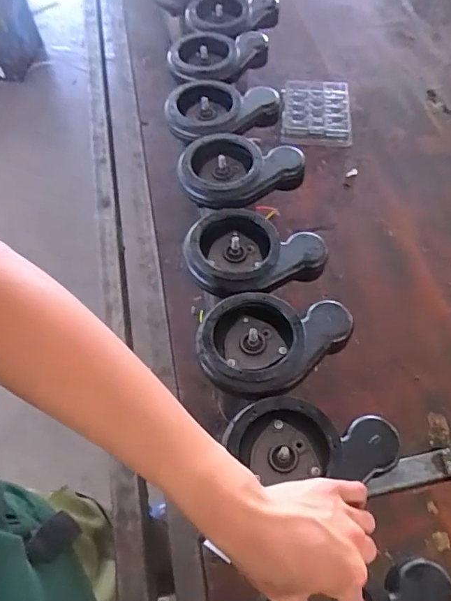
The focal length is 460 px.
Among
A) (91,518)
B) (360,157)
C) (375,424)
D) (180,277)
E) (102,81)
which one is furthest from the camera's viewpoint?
(102,81)

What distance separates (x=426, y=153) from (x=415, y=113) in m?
0.192

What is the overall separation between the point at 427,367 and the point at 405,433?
114mm

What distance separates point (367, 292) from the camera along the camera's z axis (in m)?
0.736

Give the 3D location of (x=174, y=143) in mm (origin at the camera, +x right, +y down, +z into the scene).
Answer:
(-92, -294, 910)

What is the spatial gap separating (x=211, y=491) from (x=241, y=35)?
2.445 ft

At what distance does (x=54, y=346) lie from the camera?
0.990 feet

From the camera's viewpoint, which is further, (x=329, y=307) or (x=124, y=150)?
(x=124, y=150)

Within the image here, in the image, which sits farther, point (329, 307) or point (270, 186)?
point (270, 186)

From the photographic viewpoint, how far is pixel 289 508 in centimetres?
32.4

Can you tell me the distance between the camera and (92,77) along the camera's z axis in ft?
3.537

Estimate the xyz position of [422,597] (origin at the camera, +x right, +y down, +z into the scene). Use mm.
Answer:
(162, 245, 353)

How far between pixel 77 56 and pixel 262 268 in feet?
7.352

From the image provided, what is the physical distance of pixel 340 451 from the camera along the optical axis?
41.9cm

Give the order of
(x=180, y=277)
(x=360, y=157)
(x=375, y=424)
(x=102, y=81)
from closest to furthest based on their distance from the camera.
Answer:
(x=375, y=424) < (x=180, y=277) < (x=360, y=157) < (x=102, y=81)

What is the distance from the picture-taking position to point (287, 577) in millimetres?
301

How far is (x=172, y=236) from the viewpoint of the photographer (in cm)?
80.0

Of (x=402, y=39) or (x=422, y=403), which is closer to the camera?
(x=422, y=403)

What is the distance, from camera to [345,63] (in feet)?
3.469

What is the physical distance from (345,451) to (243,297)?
0.197m

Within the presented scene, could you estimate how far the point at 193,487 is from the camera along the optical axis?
0.308m

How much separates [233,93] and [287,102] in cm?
31.9

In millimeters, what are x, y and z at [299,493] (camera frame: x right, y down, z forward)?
(57, 149, 343)
